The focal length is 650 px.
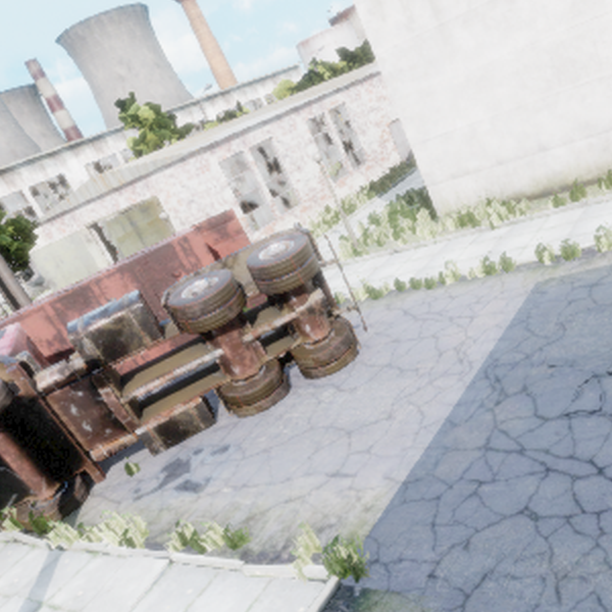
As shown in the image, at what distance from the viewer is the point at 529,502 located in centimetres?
695

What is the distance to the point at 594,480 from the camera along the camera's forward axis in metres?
6.76

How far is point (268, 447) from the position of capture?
1138cm

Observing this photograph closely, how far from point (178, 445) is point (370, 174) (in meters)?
24.2

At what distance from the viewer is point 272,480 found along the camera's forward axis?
10.2 meters

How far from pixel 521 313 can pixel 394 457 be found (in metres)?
4.20

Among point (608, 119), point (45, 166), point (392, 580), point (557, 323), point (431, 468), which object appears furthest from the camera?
point (45, 166)

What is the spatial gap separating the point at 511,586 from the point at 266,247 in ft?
27.3

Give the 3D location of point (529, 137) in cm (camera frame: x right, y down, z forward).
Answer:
(617, -459, 1742)

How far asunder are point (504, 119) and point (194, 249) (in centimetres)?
913

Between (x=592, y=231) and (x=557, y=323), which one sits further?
(x=592, y=231)

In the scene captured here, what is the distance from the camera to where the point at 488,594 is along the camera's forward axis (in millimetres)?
6058

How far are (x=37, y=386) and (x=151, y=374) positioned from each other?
1948 millimetres

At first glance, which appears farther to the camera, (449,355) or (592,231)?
(592,231)

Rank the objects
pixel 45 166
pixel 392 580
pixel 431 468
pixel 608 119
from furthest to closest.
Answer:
pixel 45 166 → pixel 608 119 → pixel 431 468 → pixel 392 580

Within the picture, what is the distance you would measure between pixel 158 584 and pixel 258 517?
5.10ft

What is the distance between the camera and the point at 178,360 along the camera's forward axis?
13.3 m

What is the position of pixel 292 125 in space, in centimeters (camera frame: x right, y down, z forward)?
(-40, -821, 3085)

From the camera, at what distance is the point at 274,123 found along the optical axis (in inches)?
1180

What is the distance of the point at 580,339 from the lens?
9.61 m

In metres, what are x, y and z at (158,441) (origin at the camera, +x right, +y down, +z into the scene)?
(-2.82, 2.71, 13.31)

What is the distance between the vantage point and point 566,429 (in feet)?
25.7

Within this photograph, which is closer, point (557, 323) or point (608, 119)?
point (557, 323)
